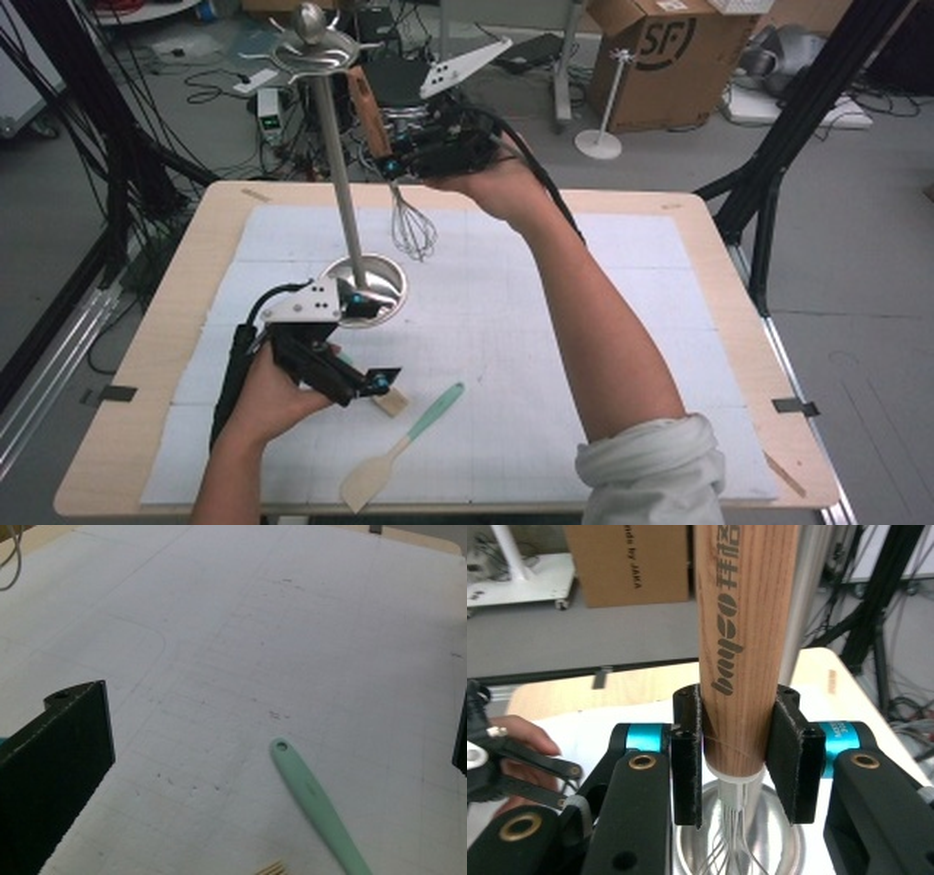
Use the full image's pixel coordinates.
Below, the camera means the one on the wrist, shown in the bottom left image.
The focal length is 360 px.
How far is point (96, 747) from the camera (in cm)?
8.6
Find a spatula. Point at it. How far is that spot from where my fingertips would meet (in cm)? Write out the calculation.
Where the fingertips would meet: pixel (278, 700), depth: about 11.4 cm
Spatula: pixel (319, 804), depth: about 22.4 cm
Forward = object depth - fingertip depth = 22.4 - 11.4 = 11.0 cm
Right of the fingertips: about 3.5 cm
Down from the fingertips: about 7.3 cm
Straight-line distance = sqrt(forward^2 + right^2 + down^2) = sqrt(11.0^2 + 3.5^2 + 7.3^2) = 13.7 cm
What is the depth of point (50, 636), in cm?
32.3
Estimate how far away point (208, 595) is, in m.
0.387
